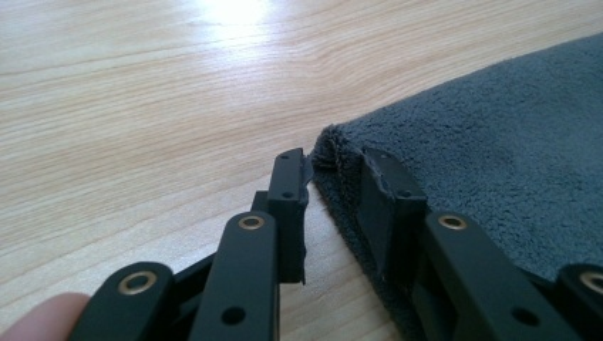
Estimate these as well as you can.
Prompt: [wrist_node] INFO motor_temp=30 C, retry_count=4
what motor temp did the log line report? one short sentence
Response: The log reported a motor temp of 30 C.

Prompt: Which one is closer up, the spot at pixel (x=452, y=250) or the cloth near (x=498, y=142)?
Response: the spot at pixel (x=452, y=250)

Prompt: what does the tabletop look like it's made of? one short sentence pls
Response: It looks like light-coloured wood or a wood-effect laminate.

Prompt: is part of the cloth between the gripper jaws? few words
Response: Yes, its corner is.

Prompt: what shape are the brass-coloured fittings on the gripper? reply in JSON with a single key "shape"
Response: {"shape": "round"}

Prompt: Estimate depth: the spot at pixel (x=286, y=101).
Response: 0.143 meters

